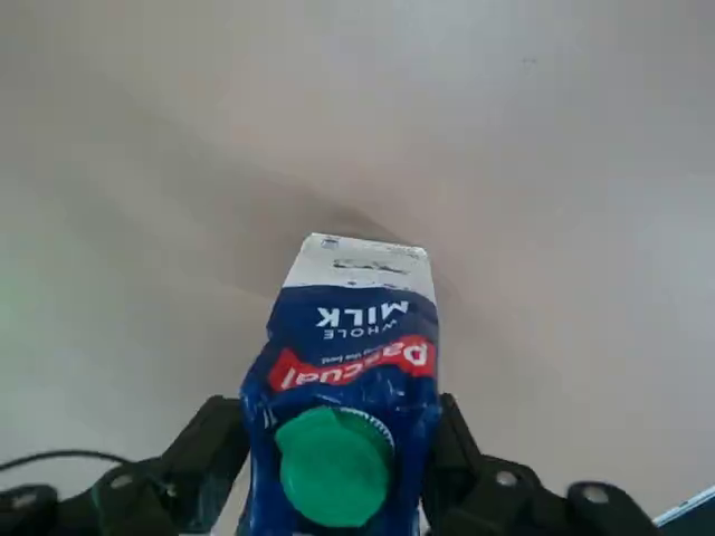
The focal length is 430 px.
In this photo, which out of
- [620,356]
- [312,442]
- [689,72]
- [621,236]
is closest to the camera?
[312,442]

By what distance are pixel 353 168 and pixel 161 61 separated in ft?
0.43

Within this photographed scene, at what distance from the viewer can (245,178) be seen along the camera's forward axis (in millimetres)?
283

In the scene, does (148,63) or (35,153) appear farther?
(35,153)

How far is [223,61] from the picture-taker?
0.844ft

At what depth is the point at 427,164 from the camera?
0.895ft

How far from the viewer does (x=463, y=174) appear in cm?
27.4

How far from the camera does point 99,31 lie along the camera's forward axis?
255 millimetres

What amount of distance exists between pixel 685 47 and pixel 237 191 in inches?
10.91

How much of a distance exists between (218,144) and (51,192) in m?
0.13

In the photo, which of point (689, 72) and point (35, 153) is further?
point (35, 153)

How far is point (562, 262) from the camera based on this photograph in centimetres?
29.2

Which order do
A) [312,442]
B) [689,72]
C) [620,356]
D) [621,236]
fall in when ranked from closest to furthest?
[312,442]
[689,72]
[621,236]
[620,356]

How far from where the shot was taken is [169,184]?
28.8cm

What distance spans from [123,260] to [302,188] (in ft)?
0.47

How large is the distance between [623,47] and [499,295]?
0.16 meters

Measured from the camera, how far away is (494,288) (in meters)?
0.30

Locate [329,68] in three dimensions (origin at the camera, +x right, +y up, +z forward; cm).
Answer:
(-1.9, 12.1, 25.5)

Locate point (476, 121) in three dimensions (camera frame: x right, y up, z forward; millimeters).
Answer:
(70, 92, 261)

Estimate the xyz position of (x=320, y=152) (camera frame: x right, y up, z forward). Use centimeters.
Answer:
(-2.6, 7.6, 27.4)

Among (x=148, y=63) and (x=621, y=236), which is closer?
(x=148, y=63)

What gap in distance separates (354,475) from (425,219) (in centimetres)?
20.0

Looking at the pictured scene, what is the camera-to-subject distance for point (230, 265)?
308 millimetres
